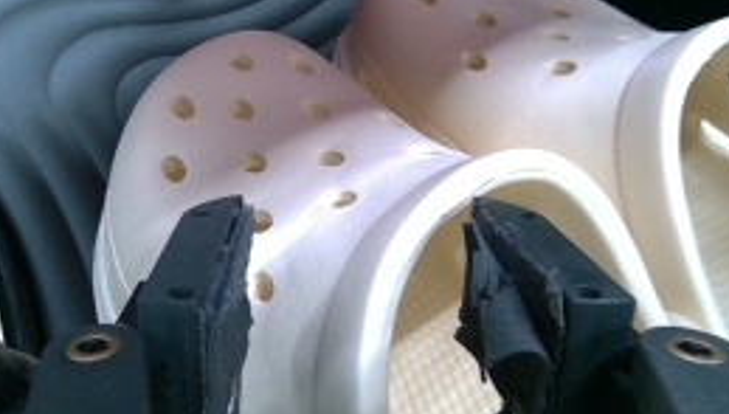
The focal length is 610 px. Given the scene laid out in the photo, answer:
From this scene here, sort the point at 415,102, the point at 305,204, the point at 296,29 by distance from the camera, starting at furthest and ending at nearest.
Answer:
1. the point at 296,29
2. the point at 415,102
3. the point at 305,204

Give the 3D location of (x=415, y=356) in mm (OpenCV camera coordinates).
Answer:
(13, 40, 166)

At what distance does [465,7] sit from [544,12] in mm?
25

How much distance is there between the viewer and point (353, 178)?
0.126m

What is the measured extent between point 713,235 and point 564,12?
84 mm

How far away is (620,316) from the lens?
72 mm

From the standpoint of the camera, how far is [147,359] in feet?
0.226

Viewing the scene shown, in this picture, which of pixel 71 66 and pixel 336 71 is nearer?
pixel 336 71

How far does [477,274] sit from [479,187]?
0.70 inches

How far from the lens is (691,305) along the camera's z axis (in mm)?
135

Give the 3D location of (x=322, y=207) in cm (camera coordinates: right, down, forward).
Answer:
(-0.9, 0.0, 12.0)

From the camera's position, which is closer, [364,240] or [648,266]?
[364,240]

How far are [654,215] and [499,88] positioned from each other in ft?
0.186

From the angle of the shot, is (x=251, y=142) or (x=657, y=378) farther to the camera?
(x=251, y=142)

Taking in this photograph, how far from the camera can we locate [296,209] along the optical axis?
0.125 metres

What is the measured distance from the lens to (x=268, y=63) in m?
0.181

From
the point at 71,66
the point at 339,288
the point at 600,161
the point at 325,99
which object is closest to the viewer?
the point at 339,288

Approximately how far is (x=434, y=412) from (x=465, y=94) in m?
0.090

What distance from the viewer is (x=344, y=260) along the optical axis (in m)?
0.101

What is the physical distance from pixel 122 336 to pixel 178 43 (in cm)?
22.1

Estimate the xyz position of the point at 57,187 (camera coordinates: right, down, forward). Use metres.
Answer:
(-0.120, -0.008, 0.228)

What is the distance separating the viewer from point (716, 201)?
0.203m

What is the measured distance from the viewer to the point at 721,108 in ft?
0.617
